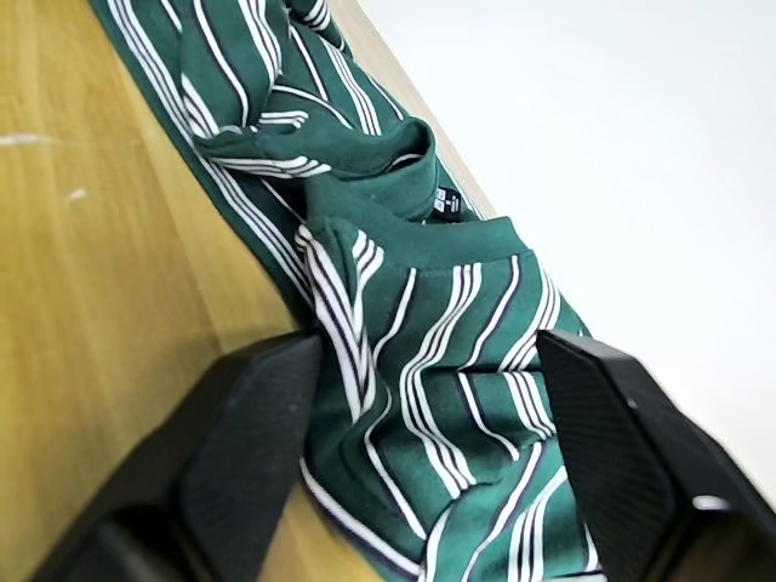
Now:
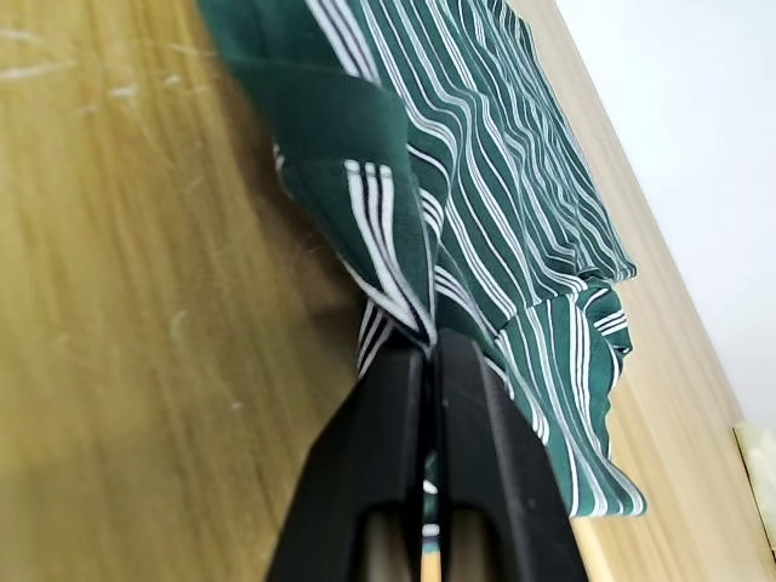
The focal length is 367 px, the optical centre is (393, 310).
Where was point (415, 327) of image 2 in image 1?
moved
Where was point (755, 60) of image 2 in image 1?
[663, 192]
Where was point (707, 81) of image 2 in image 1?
[623, 212]
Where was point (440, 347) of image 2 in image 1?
on the gripper
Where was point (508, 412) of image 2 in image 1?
on the gripper
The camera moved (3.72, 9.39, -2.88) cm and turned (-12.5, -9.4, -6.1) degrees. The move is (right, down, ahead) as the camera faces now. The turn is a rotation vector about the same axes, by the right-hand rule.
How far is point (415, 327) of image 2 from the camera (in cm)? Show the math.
In image 1: it moved, so can't triangulate
Depth by eye ≈ 8.9 cm
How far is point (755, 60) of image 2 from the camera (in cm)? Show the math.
In image 1: (663, 192)
Lens distortion: too large to triangulate
Depth by eye ≈ 47.5 cm
